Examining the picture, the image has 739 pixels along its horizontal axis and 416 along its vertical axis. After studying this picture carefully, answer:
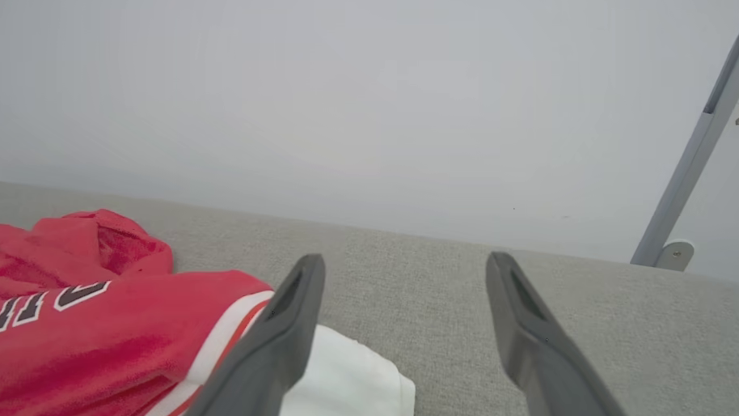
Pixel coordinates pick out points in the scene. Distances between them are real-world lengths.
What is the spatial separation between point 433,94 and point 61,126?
0.497 meters

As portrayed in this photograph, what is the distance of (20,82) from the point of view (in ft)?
1.724

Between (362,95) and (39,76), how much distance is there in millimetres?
412

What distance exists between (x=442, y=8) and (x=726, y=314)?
38.8 cm

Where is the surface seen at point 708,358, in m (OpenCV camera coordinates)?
(0.258, 0.115, 0.288)

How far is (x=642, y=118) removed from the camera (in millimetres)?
423

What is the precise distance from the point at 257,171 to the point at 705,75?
53.2 cm

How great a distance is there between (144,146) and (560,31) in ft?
1.729

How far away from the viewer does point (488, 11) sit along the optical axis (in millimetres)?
390

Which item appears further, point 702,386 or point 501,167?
point 501,167

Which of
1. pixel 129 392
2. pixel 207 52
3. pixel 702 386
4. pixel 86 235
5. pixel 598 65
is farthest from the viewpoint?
pixel 207 52

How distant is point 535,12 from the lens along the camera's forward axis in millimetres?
383

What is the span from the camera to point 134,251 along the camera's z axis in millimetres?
370

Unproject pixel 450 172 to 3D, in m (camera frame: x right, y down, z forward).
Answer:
(0.102, -0.044, 0.499)

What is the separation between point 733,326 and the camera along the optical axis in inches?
12.62

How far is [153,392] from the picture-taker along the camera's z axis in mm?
215

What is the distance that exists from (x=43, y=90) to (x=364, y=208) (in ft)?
1.439

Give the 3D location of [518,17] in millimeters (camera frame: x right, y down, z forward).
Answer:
(150, -191, 389)

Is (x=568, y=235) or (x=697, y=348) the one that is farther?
(x=568, y=235)

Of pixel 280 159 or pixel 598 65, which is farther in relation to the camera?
pixel 280 159

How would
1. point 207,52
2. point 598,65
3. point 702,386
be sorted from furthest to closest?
point 207,52
point 598,65
point 702,386

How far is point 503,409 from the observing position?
9.76 inches

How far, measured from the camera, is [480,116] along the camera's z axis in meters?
0.453
